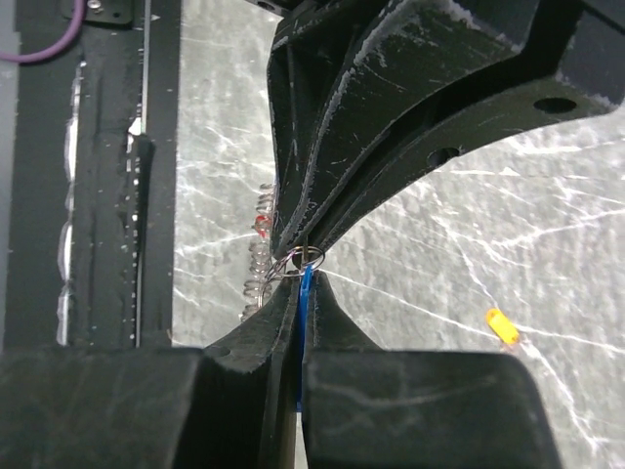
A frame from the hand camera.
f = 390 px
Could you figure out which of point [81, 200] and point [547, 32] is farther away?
point [81, 200]

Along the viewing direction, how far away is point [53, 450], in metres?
0.029m

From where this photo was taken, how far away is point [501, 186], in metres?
0.502m

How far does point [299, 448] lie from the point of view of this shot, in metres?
0.072m

